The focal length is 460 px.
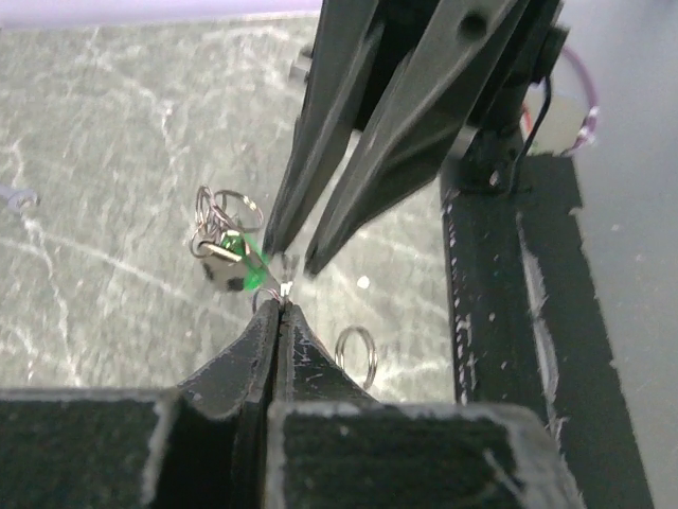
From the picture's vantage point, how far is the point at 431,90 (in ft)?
0.428

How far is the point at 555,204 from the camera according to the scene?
443 mm

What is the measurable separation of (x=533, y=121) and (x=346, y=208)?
1.459ft

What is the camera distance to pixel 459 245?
0.427 meters

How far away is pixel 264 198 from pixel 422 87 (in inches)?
13.91

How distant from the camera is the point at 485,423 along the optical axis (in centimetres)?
3.4

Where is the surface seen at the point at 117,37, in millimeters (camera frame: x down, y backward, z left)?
(-319, -645, 326)

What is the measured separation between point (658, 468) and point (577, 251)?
0.569 feet

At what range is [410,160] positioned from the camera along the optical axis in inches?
5.90

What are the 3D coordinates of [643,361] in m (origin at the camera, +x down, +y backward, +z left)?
(0.081, -0.364, -0.231)

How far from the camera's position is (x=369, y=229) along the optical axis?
44.3 cm

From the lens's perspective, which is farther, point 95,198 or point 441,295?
point 95,198

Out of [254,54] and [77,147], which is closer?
[77,147]

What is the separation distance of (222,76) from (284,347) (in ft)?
1.829

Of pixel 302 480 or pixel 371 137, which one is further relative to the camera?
pixel 371 137

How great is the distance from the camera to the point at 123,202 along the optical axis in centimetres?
47.8

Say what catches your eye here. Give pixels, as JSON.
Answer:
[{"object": "single loose ring", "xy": [355, 354]}, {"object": "keys", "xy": [231, 259]}]

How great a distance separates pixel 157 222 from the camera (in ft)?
1.510
